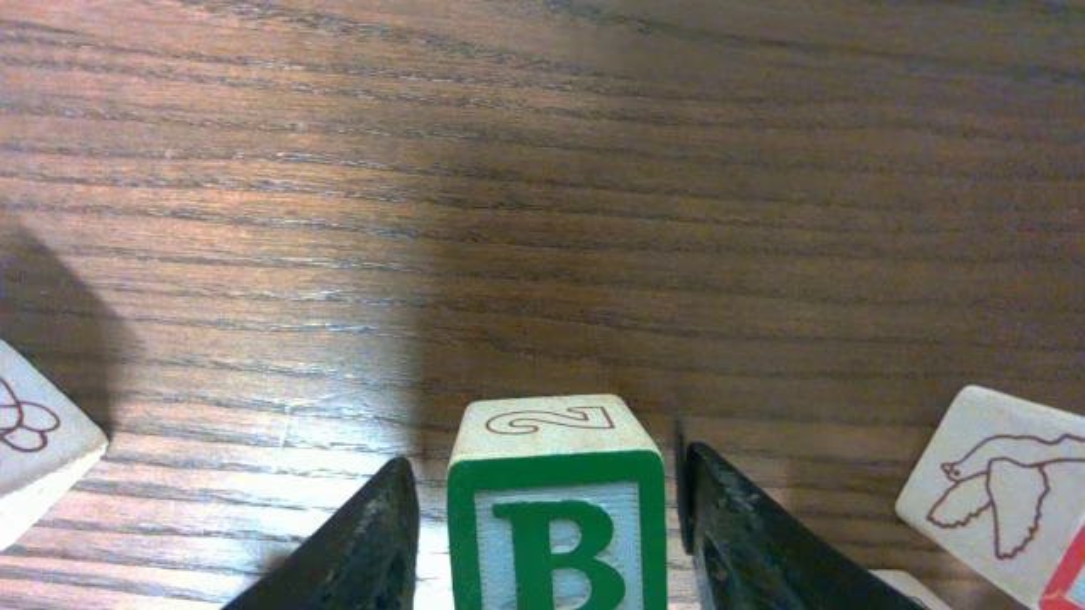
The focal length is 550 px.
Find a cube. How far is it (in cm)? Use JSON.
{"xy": [992, 497], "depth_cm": 9.2}
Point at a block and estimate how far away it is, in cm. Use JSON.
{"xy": [555, 468], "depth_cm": 7.6}
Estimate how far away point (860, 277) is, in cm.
10.7
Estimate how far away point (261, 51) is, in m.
0.098
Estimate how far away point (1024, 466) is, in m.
0.090
